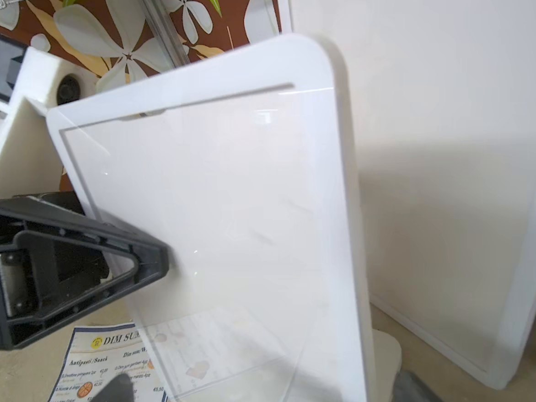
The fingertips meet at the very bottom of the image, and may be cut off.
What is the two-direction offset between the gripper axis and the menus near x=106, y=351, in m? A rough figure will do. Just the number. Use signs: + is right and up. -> -0.17, -0.18
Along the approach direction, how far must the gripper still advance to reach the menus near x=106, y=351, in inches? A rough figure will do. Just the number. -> 7
